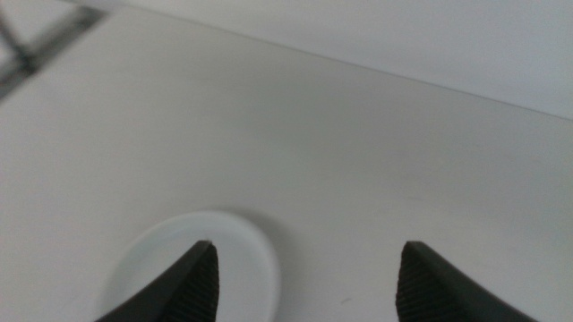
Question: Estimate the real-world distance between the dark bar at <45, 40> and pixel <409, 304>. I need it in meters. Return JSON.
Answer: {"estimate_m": 0.892}

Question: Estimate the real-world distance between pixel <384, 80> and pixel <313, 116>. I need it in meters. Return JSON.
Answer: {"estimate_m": 0.125}

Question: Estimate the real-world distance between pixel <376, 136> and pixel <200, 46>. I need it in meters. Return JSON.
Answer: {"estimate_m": 0.356}

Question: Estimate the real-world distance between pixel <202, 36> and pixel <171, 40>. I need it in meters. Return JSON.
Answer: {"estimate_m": 0.058}

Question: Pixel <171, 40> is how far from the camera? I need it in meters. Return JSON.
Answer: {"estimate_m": 0.732}

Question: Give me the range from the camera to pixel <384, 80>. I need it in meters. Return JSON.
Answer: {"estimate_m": 0.608}

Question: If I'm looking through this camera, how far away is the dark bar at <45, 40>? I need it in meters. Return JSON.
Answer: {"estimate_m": 0.796}

